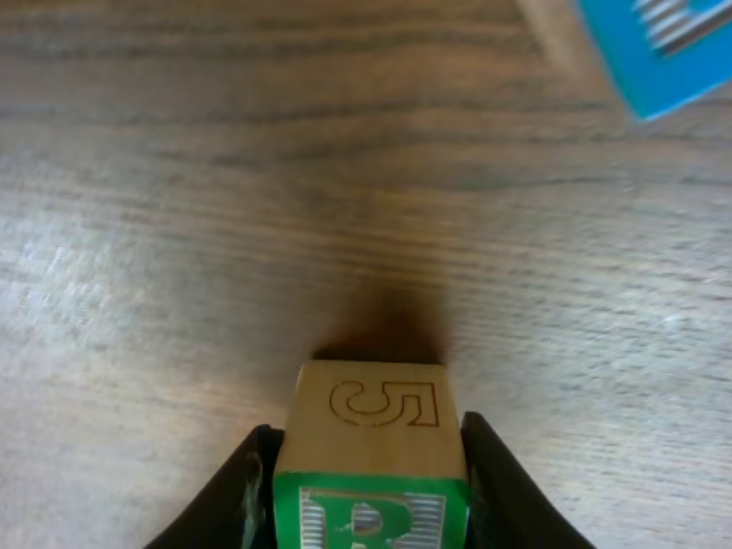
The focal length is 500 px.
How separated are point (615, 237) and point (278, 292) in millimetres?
61

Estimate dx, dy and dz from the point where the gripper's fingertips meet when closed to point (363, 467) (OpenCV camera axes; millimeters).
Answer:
(2, -5, -20)

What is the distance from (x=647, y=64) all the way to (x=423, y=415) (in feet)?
0.209

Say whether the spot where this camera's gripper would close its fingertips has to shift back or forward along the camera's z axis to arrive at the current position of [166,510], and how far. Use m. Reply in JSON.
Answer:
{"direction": "forward", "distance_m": 0.049}

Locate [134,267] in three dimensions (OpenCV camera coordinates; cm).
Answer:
(-4.6, -0.1, 9.7)

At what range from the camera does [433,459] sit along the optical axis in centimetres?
7.7

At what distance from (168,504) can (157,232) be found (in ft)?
0.301

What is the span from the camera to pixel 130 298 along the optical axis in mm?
101

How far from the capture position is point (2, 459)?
0.454 ft

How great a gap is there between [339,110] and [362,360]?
52 millimetres

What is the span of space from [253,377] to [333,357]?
0.78 inches

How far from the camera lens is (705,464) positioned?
0.364 feet

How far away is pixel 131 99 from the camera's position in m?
0.078

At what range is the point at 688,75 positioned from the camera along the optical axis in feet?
0.228

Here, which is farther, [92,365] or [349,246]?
[92,365]

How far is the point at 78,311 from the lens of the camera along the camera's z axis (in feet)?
0.342

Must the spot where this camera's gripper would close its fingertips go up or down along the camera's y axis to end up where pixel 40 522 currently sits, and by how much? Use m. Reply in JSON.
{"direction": "down", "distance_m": 0.046}

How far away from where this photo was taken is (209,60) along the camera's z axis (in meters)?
0.074

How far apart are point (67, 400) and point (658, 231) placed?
134mm

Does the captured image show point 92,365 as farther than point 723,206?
Yes

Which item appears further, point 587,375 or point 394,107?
point 587,375

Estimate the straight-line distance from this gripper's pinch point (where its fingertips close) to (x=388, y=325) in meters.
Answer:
0.025

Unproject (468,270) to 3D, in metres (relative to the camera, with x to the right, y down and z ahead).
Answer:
(0.019, -0.001, 0.090)

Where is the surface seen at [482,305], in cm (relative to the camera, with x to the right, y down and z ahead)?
(2.2, 0.6, 9.4)

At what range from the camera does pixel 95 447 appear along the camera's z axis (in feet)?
0.428
